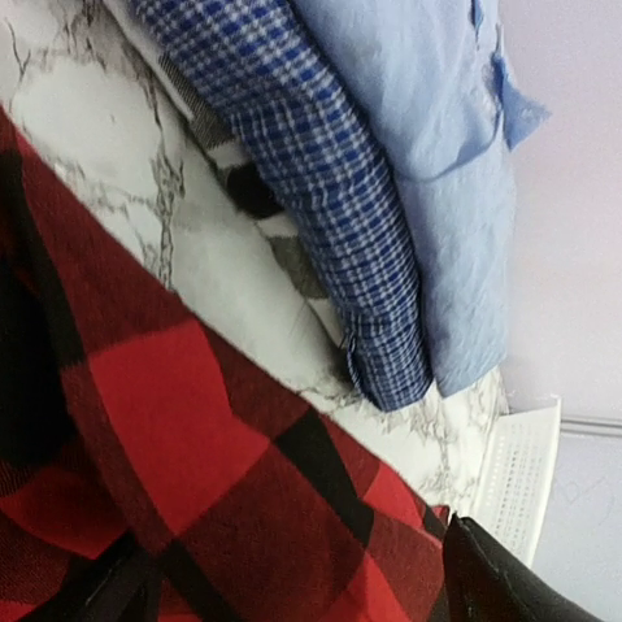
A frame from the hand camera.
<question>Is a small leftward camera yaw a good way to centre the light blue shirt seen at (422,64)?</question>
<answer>No</answer>
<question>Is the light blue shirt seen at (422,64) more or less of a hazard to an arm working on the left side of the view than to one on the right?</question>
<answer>Less</answer>
